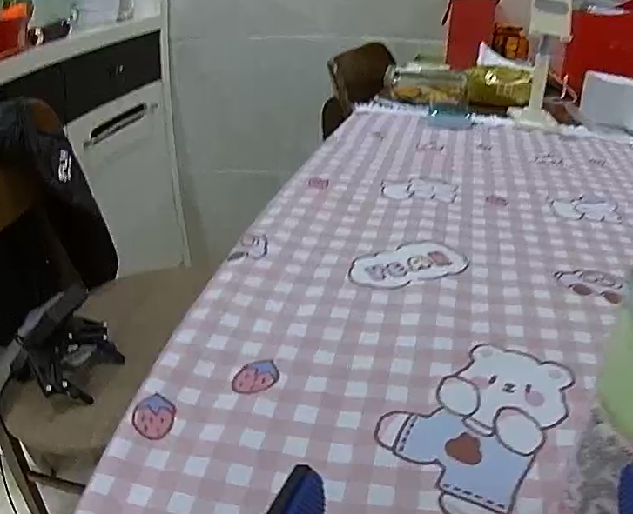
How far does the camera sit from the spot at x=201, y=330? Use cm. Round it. Approximately 36 cm
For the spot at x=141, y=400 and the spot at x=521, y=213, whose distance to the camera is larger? The spot at x=521, y=213
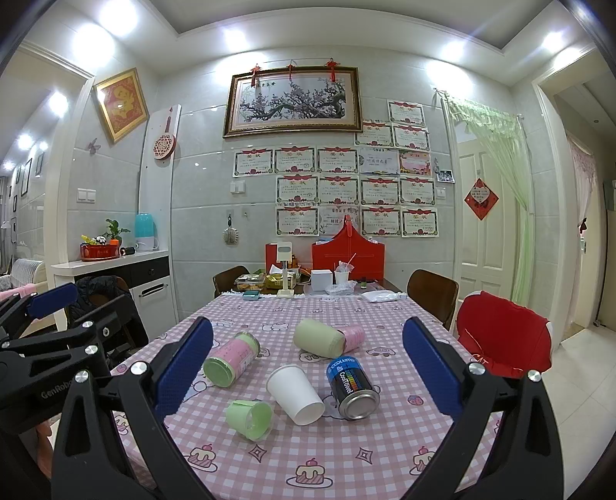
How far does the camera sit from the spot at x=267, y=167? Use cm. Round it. Approximately 152 cm
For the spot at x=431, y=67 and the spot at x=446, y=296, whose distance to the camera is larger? The spot at x=431, y=67
